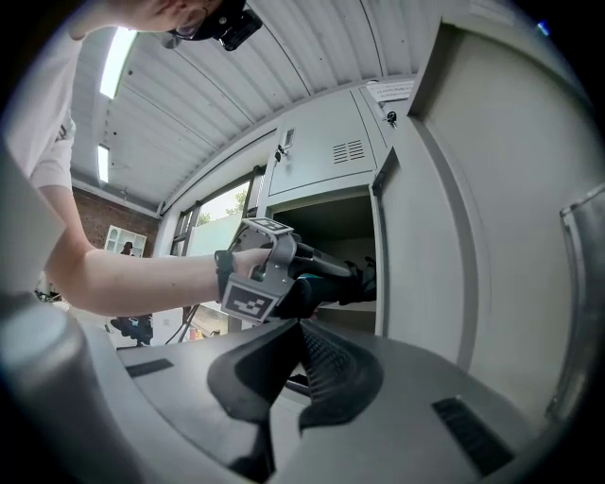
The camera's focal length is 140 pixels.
Q: The spot at pixel (208, 276): less than 200 millimeters from camera? Yes or no?
A: yes
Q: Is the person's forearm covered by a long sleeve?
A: No, the forearm is bare.
Q: Work out how far the spot seen at (364, 279) is from the camera's viewpoint. Use millimetres. Tell me briefly.
A: 247 millimeters.
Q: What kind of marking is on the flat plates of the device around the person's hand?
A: The plates carry black-and-white square, blocky marker patterns.
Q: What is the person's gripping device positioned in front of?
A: It is in front of an open locker compartment, reaching toward its inside.
Q: How far does the camera sit from the spot at pixel (273, 132) (millimetres)? Tell me briefly.
A: 1248 millimeters, roughly.
Q: Checking: how far is the spot at pixel (272, 233) from my camera right now (millimetres)? Tell me briefly.
A: 185 millimeters.
